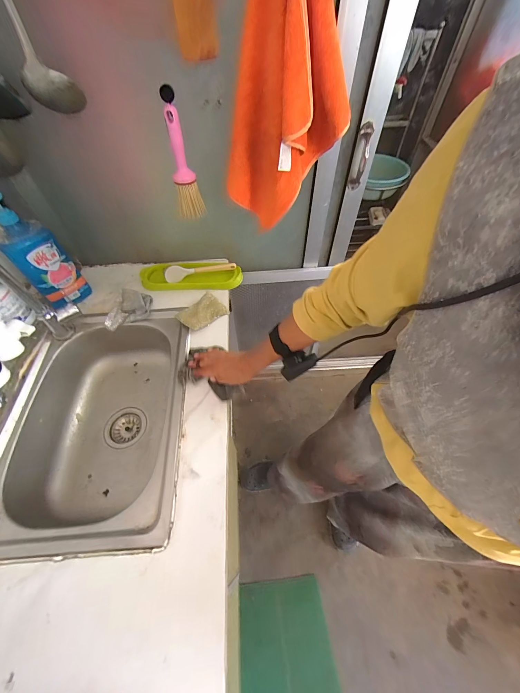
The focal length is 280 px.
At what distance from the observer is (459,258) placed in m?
0.18

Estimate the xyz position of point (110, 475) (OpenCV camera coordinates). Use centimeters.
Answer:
(-36.1, 31.0, 66.4)

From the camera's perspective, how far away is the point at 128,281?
2.624ft

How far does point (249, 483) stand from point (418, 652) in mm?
762

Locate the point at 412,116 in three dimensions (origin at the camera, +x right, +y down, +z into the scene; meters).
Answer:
(0.896, -1.357, 1.620)

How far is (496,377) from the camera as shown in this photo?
0.19 m

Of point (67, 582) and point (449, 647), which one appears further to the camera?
point (449, 647)

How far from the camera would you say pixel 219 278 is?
78.3 centimetres

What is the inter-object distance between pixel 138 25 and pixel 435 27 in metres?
1.75

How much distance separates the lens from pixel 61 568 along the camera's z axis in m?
0.45

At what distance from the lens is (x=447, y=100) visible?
162.0 cm

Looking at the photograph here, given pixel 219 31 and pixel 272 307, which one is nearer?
pixel 219 31

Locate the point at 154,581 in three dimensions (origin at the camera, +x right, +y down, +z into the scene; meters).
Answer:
(-0.166, 0.368, 0.432)

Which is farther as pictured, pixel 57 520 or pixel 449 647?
pixel 449 647

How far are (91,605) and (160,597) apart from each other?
0.344 feet

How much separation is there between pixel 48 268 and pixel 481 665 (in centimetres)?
175.2

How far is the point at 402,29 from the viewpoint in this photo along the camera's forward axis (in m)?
0.52

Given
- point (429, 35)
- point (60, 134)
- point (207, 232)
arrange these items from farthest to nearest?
point (429, 35)
point (207, 232)
point (60, 134)

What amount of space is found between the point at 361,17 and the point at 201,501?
897 millimetres

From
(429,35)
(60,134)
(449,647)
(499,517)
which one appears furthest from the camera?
(429,35)

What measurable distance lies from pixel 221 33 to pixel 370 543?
131.0 centimetres

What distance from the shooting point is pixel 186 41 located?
552 mm

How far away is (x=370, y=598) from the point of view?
0.98 meters
